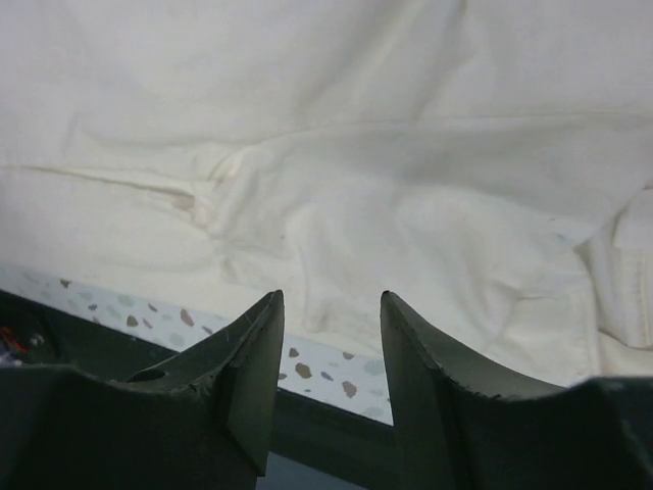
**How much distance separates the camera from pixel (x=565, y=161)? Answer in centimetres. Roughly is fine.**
18 cm

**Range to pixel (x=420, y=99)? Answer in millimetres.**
184 mm

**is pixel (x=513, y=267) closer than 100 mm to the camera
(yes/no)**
no

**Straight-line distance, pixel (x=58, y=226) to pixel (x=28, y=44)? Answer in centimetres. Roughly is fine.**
15 cm

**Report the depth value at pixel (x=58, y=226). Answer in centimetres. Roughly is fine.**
33 cm

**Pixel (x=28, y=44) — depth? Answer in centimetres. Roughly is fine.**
24 cm

